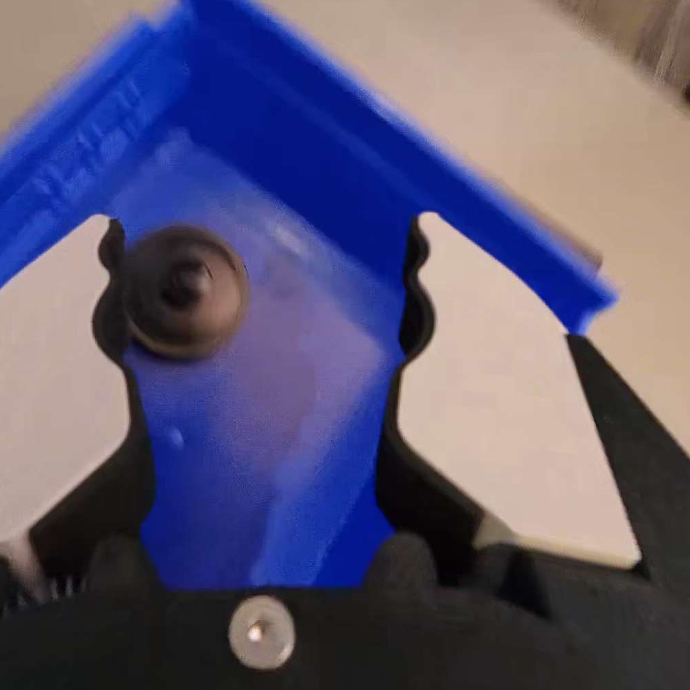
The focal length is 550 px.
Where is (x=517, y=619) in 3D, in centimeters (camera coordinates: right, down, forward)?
(1.5, 2.4, 6.0)

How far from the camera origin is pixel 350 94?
0.678 feet

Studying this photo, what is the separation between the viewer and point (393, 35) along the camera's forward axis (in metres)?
0.335

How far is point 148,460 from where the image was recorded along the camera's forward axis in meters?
0.077

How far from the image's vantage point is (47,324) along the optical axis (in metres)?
0.087

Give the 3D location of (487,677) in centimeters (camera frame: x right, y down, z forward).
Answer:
(1.1, 2.7, 5.6)

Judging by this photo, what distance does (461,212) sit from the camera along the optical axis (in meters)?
0.237

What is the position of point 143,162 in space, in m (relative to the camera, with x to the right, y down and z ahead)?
(-0.105, -0.096, 0.261)

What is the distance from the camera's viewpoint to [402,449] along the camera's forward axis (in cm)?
7.7

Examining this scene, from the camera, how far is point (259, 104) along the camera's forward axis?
0.231 m

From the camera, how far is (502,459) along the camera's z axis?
7.8cm

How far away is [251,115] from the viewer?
0.240 metres
